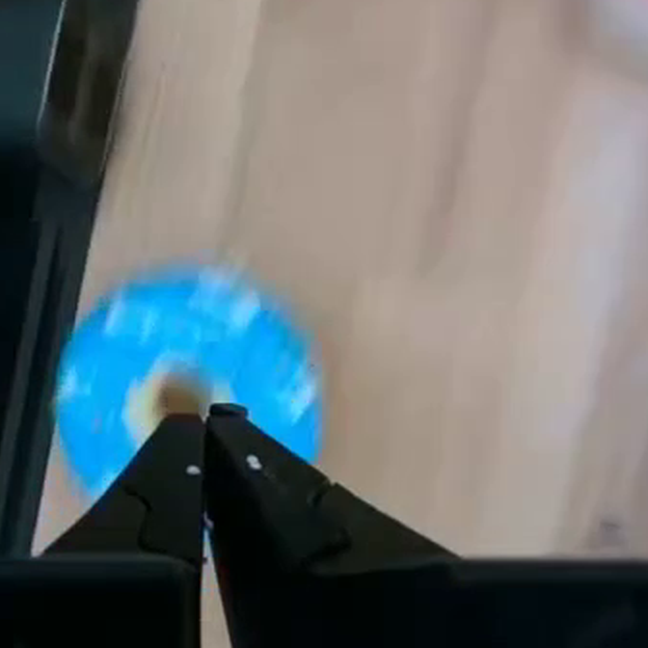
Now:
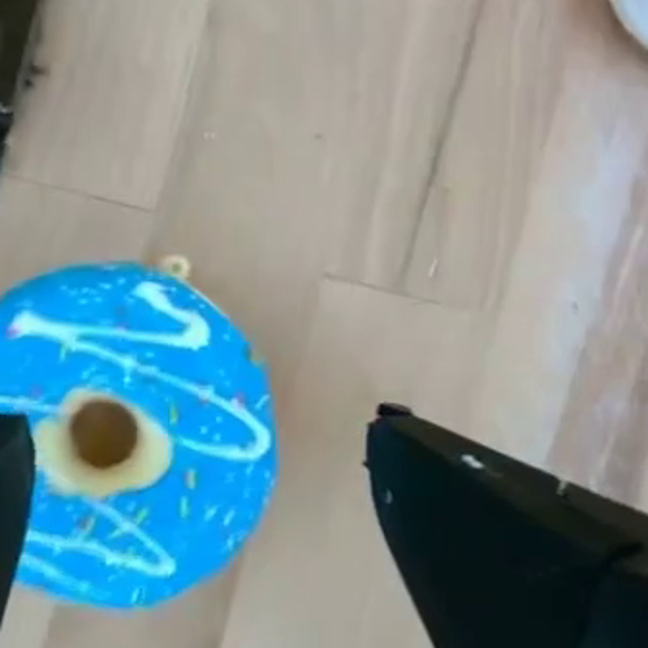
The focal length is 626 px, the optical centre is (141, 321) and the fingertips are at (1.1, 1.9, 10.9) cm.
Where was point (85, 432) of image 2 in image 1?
[170, 394]
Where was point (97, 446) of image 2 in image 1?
[177, 400]
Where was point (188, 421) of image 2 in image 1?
[246, 375]
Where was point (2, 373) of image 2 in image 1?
[104, 354]
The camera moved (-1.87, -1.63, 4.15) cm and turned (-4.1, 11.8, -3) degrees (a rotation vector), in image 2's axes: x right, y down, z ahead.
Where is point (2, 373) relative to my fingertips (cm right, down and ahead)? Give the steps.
In image 1: (104, 354)
Lens distortion: small
With the camera's turn undone = (104, 354) rotated by (4.1, -11.8, 3) degrees = (-29, 304)
Shift in y = 304 − 373 = -69 px
Pixels from centre = 304 − 321 = -17 px
Depth = (focal length × move down − pixels from centre × move ahead) ÷ shift = (626 × (-1.63) − (-17) × 4.15) ÷ (-69) = (-1020.38 − (-70.55)) ÷ (-69) = -949.83 ÷ (-69) = 13.8 cm
Right of the camera = (x − centre x) × depth ÷ focal length = (2 − 141) × 13.8 ÷ 626 = -3.1 cm
Down from the camera = (y − centre y) × depth ÷ focal length = (373 − 321) × 13.8 ÷ 626 = 1.1 cm
Offset = (right, down, depth) − fingertips = (-3.1, 1.1, 13.8) − (1.1, 1.9, 10.9) = (-4.2, -0.8, 2.9) cm
Between the fingers? no
